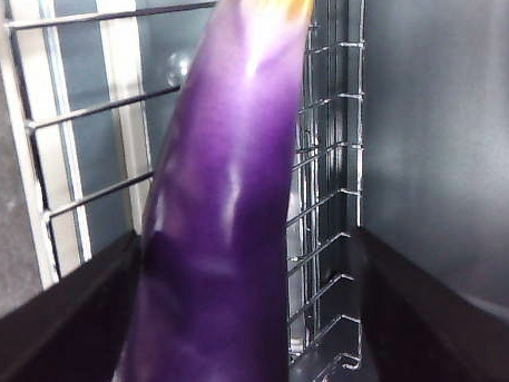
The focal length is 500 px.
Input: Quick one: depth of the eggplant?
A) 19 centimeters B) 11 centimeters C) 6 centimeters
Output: B) 11 centimeters
